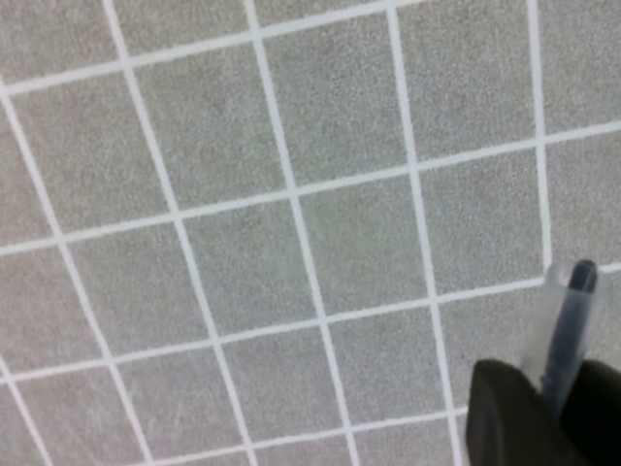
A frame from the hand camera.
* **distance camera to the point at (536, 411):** 83 millimeters
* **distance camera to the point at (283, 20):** 168 millimeters
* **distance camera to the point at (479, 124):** 180 millimeters
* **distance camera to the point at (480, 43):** 170 millimeters
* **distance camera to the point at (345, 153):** 183 millimeters
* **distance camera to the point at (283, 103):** 177 millimeters
